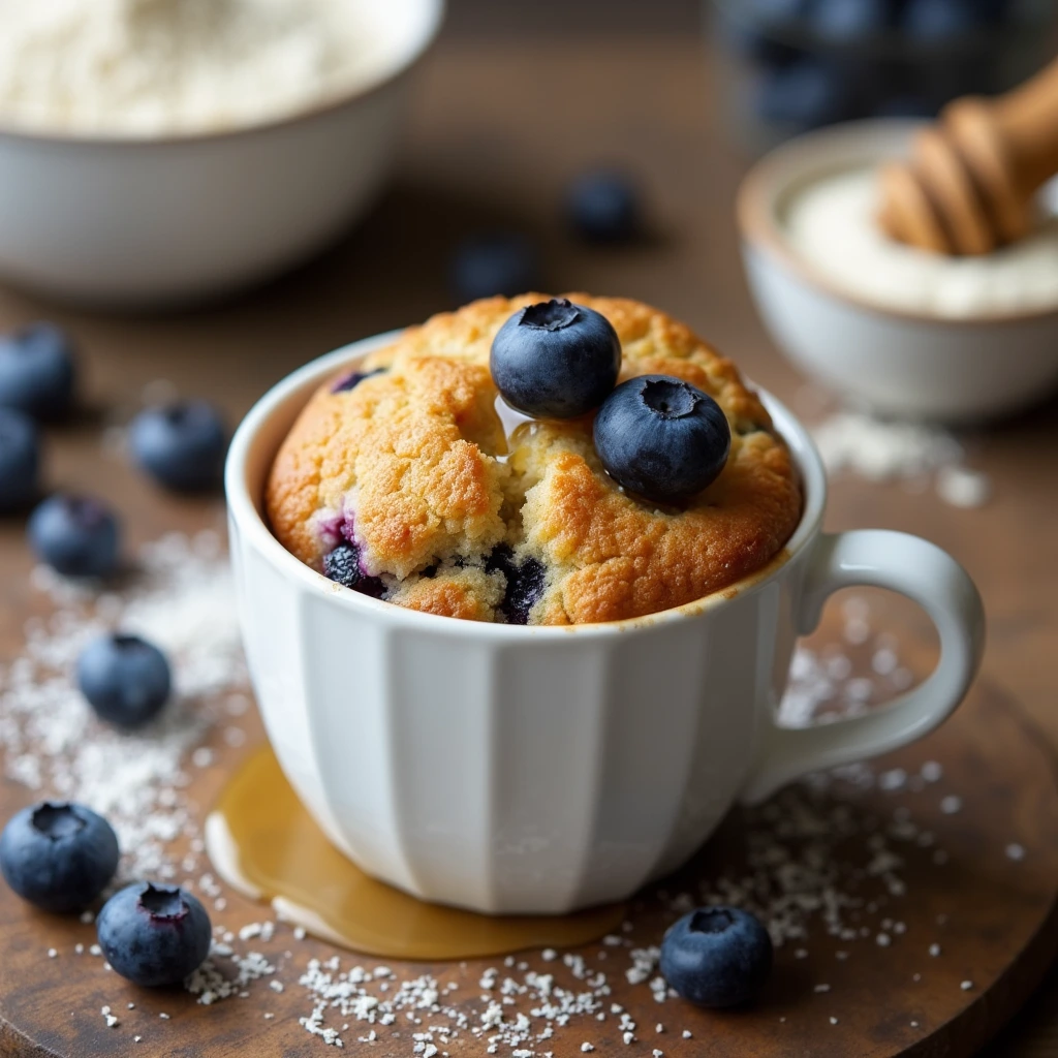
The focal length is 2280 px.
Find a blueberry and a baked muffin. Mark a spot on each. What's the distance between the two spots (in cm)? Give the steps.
Blueberry: pixel (661, 437), depth: about 30.5 cm
Baked muffin: pixel (520, 485), depth: about 31.8 cm
Offset across the image: about 2.0 cm
Depth offset = 31.8 - 30.5 = 1.3 cm
Total distance = sqrt(offset across the image^2 + depth offset^2) = sqrt(2.0^2 + 1.3^2) = 2.4 cm
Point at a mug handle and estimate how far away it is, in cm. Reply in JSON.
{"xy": [908, 709], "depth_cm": 33.9}
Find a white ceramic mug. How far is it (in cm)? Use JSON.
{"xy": [555, 701], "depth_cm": 30.6}
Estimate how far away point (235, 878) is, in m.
0.343
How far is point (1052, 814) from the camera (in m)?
0.361
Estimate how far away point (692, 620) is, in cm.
30.5
